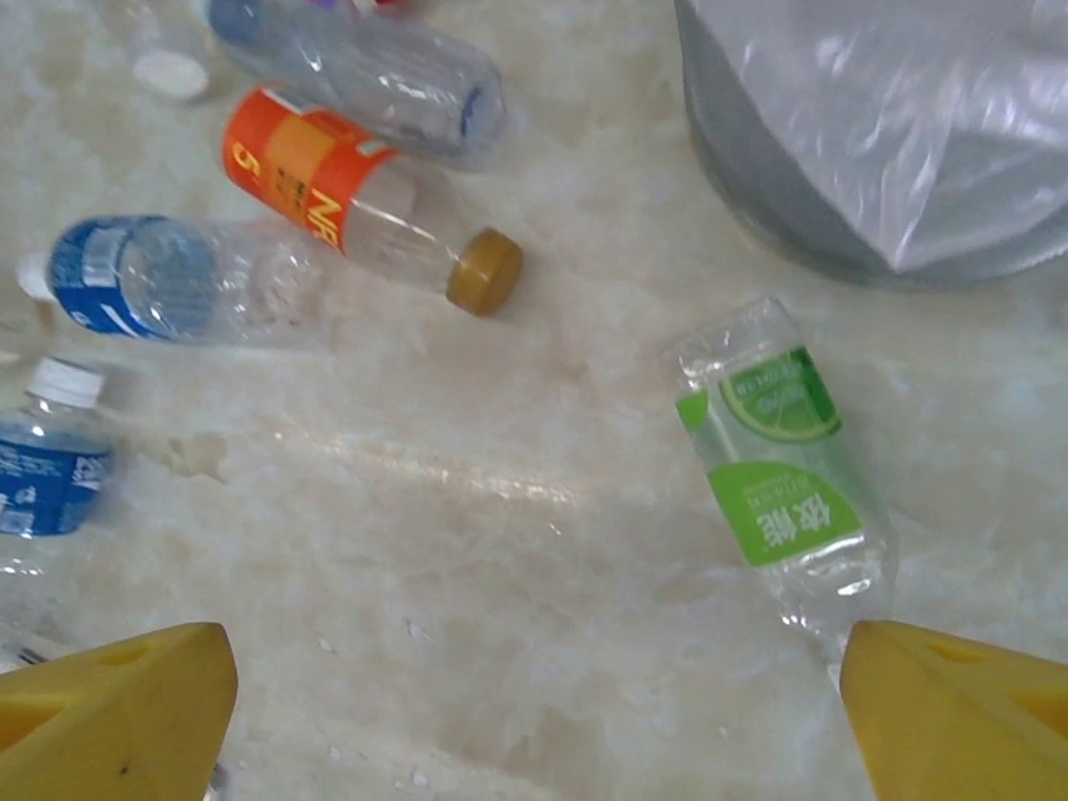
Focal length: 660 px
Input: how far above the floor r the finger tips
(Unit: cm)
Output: The drop is 22.6 centimetres.
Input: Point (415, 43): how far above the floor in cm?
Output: Its height is 4.2 centimetres.
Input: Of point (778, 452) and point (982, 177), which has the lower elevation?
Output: Point (778, 452) is lower.
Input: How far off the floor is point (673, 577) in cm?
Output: Its height is 0.0 centimetres.
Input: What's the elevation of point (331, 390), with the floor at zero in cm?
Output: It's 0.0 centimetres up.
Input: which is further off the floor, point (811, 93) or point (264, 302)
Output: Point (811, 93) is higher.
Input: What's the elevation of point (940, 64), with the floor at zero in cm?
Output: Its height is 21.8 centimetres.
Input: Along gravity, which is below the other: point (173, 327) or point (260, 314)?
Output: Point (260, 314) is lower.
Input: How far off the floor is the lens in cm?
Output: The camera is at 32.0 centimetres.
